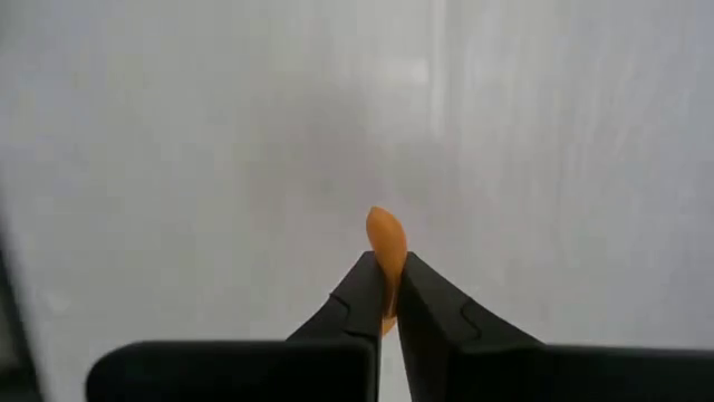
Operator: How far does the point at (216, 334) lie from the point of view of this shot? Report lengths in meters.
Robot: 0.20
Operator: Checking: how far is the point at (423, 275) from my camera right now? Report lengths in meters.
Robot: 0.09
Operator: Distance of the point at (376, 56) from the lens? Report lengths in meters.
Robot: 0.16
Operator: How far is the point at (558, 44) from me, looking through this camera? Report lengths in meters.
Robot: 0.17
